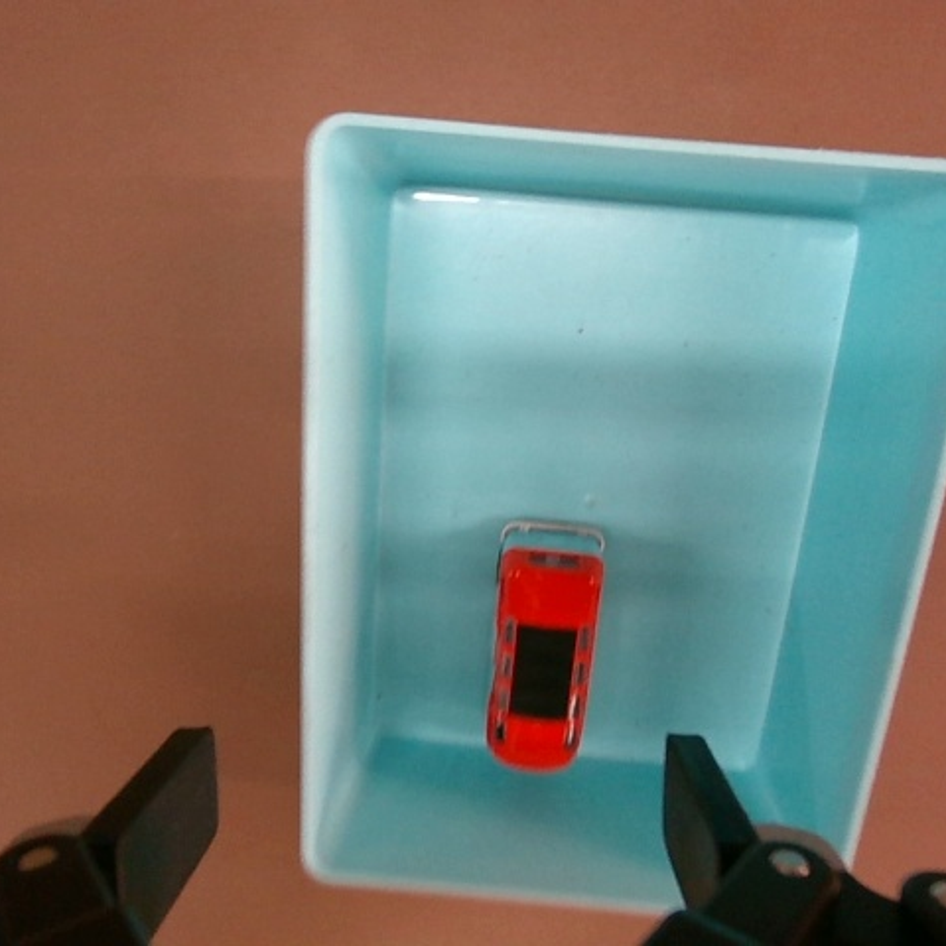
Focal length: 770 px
For the box, the width is 242 millimetres.
The bus near (546, 669) and the box near (332, 495) sit about 128 millimetres from each other.
